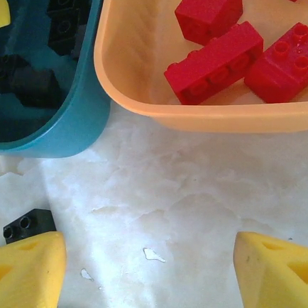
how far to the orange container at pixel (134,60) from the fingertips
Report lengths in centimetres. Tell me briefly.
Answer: The orange container at pixel (134,60) is 15.2 centimetres away.
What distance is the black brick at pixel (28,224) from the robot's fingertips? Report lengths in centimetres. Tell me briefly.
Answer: That's about 14.2 centimetres.
